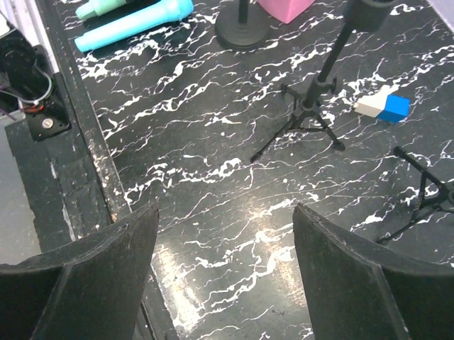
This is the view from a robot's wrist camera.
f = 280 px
1. With the gripper at the image centre, which of its sides is more likely to bump the microphone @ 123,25, right or left?
Left
2. After turning the image 90 degrees counterclockwise, is the small white-and-blue block @ 386,106 above or below the microphone?
Above
